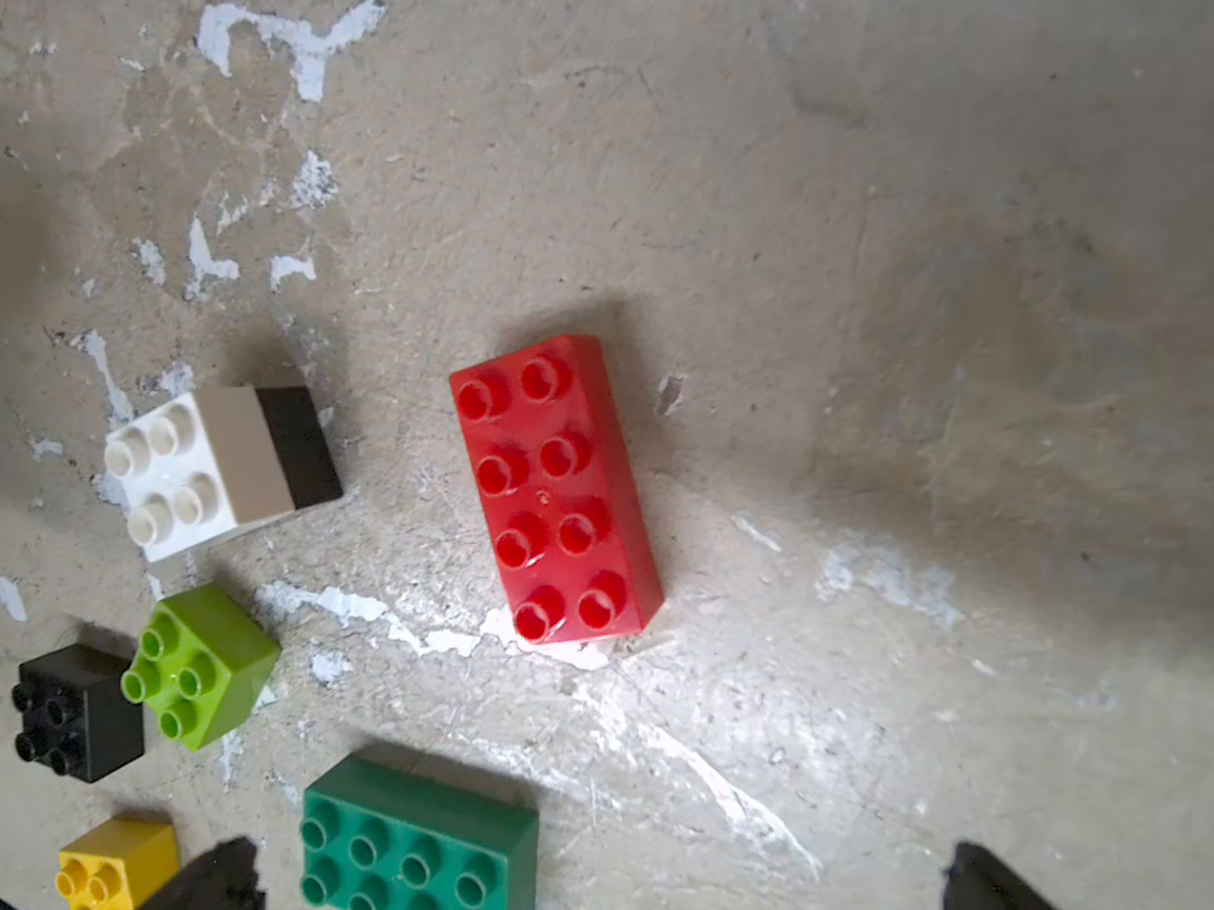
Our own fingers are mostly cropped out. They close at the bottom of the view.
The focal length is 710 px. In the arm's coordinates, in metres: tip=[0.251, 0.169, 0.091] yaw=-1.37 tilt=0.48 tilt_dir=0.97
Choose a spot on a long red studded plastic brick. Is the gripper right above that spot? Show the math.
Long red studded plastic brick: at (544, 444)
Where the gripper would land: (708, 665)
Error right in the image ≈ -0.033 m
Error up in the image ≈ 0.051 m
Image right, in the arm's axes = (cos(yaw), sin(yaw)) = (cos(-1.37), sin(-1.37)) = (0.199, -0.980)
Image up, in the arm's axes = (-sin(yaw), cos(yaw)) = (0.980, 0.199)
Move = error right × image right + error up × image up = -0.033 × (0.199, -0.980) + 0.051 × (0.980, 0.199) = (0.043, 0.042) m
Goal = tip + move = (0.251, 0.169) + (0.043, 0.042) = (0.294, 0.211) m
Length of the move = √(0.043² + 0.042²) = 0.060 m
Lined up (within 0.02 m)? 0.060 ≥ 0.02, so no
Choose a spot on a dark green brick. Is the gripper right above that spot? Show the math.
Dark green brick: at (418, 857)
Where the gripper would land: (708, 665)
Error right in the image ≈ -0.068 m
Error up in the image ≈ -0.049 m
Image right, in the arm's axes = (cos(yaw), sin(yaw)) = (cos(-1.37), sin(-1.37)) = (0.199, -0.980)
Image up, in the arm's axes = (-sin(yaw), cos(yaw)) = (0.980, 0.199)
Move = error right × image right + error up × image up = -0.068 × (0.199, -0.980) + (-0.049) × (0.980, 0.199) = (-0.062, 0.057) m
Goal = tip + move = (0.251, 0.169) + (-0.062, 0.057) = (0.189, 0.226) m
Length of the move = √((-0.062)² + 0.057²) = 0.084 m
Lined up (within 0.02 m)? 0.084 ≥ 0.02, so no
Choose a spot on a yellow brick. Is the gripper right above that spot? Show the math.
Yellow brick: at (116, 866)
Where the gripper would land: (708, 665)
Error right in the image ≈ -0.189 m
Error up in the image ≈ -0.084 m
Image right, in the arm's axes = (cos(yaw), sin(yaw)) = (cos(-1.37), sin(-1.37)) = (0.199, -0.980)
Image up, in the arm's axes = (-sin(yaw), cos(yaw)) = (0.980, 0.199)
Move = error right × image right + error up × image up = -0.189 × (0.199, -0.980) + (-0.084) × (0.980, 0.199) = (-0.120, 0.169) m
Goal = tip + move = (0.251, 0.169) + (-0.120, 0.169) = (0.131, 0.338) m
Length of the move = √((-0.120)² + 0.169²) = 0.207 m
Lined up (within 0.02 m)? 0.207 ≥ 0.02, so no
